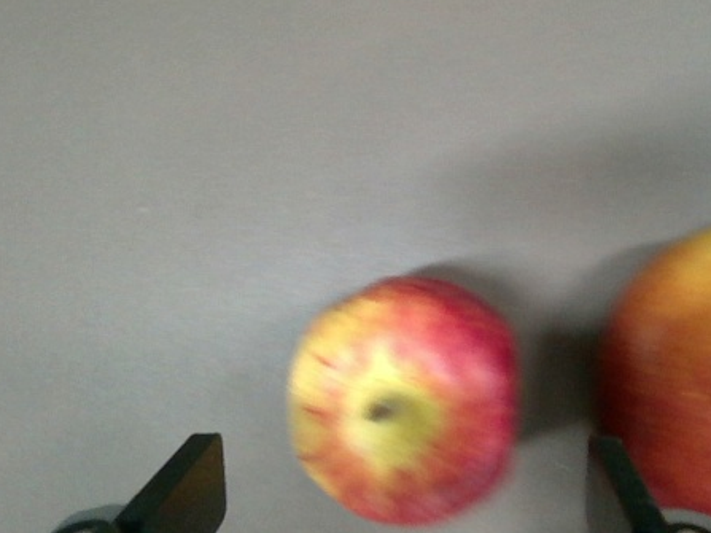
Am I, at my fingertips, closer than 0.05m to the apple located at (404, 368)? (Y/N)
Y
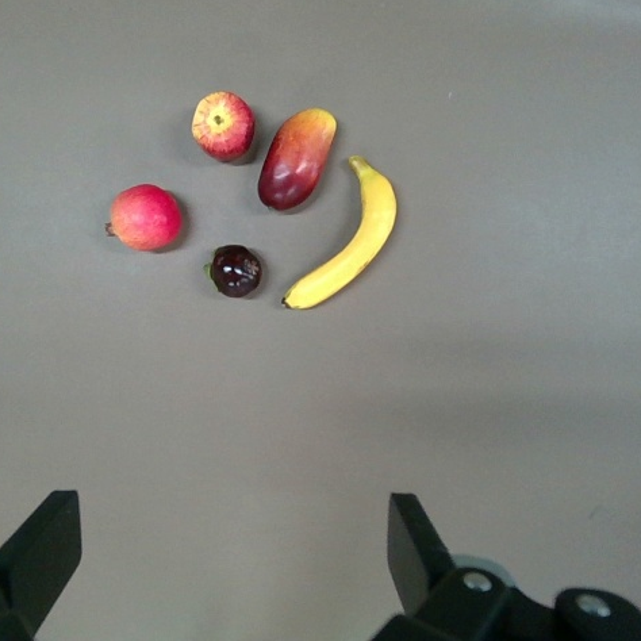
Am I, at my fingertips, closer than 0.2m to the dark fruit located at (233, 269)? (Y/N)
N
